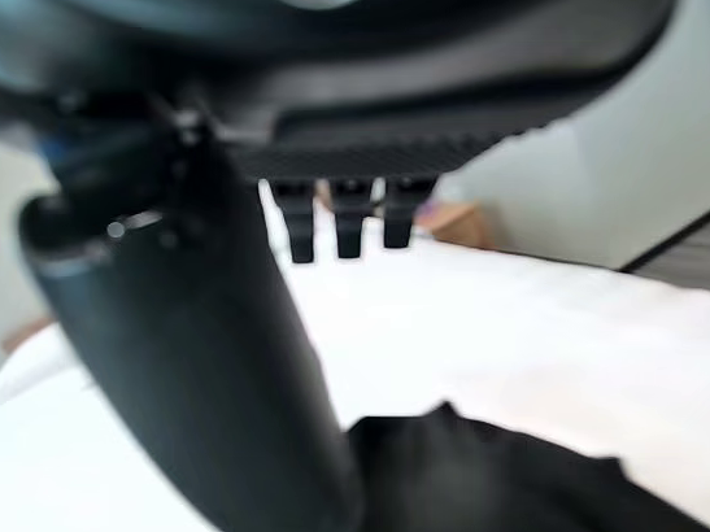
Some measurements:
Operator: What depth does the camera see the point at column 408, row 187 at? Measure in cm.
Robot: The camera is 14.4 cm from the point at column 408, row 187.
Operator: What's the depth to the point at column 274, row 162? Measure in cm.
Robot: Somewhere near 8.7 cm.
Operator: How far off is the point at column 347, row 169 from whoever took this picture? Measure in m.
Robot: It's about 0.094 m away.
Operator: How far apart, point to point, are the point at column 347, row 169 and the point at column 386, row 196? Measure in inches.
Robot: Around 2.3 in.
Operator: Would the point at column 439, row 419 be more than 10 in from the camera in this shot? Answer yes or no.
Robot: no
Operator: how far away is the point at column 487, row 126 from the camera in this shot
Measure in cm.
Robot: The camera is 7.8 cm from the point at column 487, row 126.
